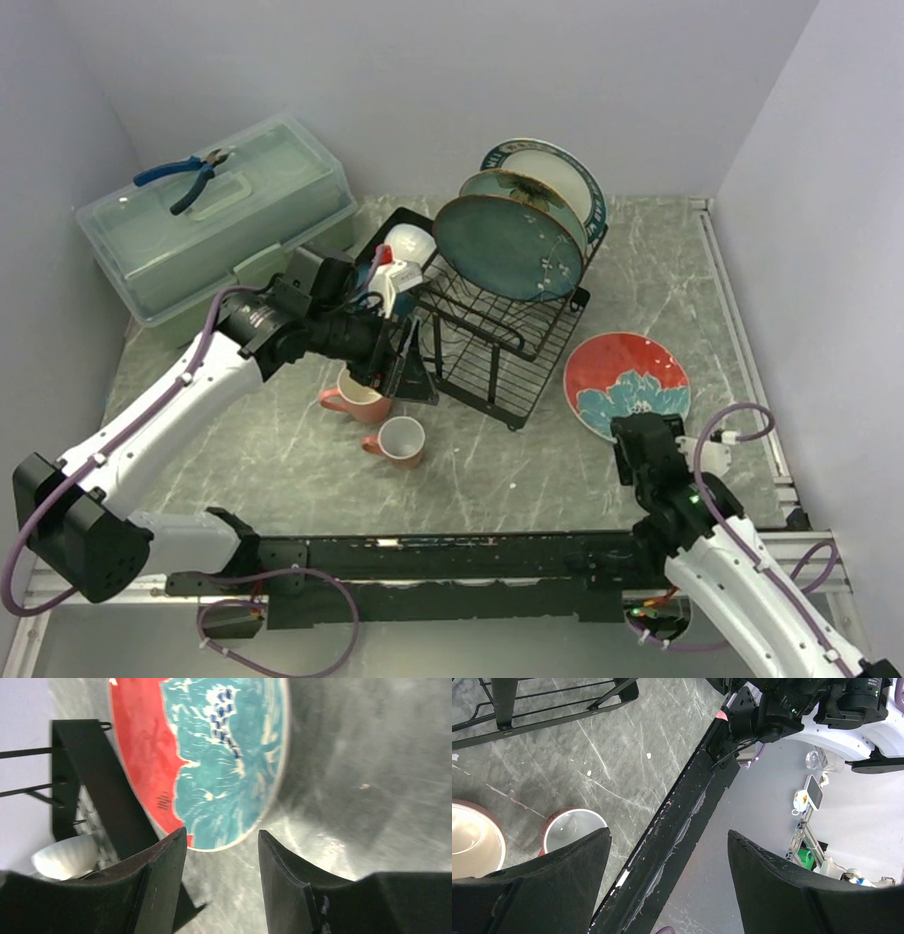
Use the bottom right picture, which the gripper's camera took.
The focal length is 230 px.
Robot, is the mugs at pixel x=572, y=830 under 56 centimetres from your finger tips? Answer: yes
